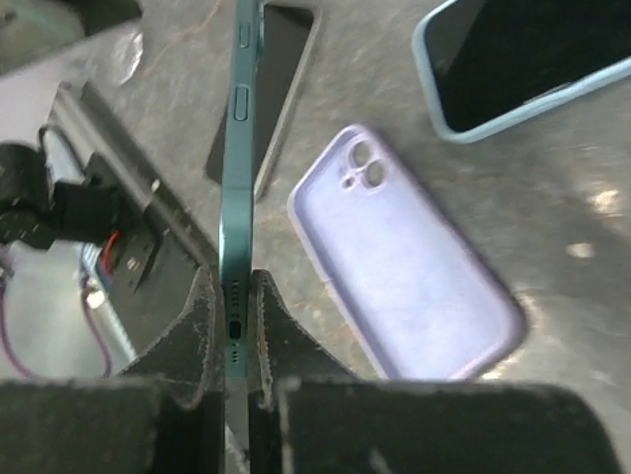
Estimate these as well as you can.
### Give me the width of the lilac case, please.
around 7.9 cm

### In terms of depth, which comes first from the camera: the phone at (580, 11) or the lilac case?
the phone

